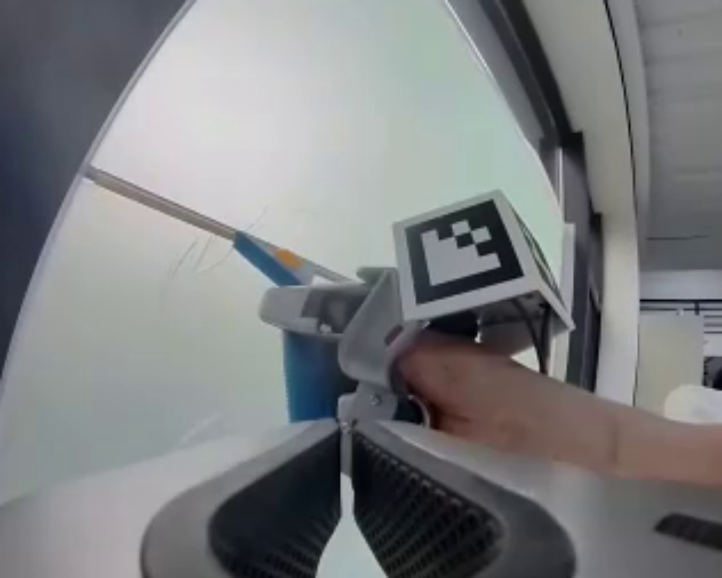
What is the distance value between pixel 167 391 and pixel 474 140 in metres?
0.734

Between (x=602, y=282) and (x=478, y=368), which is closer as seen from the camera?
(x=478, y=368)

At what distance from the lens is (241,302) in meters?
0.306

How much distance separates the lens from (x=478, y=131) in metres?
0.728

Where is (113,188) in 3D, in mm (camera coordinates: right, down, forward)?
(-187, -73, 218)

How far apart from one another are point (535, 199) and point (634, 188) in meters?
1.511

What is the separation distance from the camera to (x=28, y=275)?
0.168 meters

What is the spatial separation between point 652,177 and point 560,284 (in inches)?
65.26

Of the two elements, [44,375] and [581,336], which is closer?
[44,375]

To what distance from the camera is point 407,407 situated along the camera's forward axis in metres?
0.184

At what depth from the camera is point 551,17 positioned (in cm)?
102.0

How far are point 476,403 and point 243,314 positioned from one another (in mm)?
220

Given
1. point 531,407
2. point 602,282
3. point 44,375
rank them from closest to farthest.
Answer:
1. point 531,407
2. point 44,375
3. point 602,282

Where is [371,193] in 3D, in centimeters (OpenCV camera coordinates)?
(1.4, -12.6, 44.4)

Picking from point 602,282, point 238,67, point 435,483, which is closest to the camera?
point 435,483

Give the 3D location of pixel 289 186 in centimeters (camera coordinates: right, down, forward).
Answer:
(-7.4, -10.6, 34.3)

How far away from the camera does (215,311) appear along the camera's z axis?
11.33 inches

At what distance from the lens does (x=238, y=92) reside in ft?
0.960

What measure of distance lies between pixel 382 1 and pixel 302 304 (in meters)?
0.545

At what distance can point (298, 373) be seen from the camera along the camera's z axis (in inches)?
9.38

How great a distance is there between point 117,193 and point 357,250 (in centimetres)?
27.3

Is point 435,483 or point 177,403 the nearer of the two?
point 435,483

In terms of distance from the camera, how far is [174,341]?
261mm
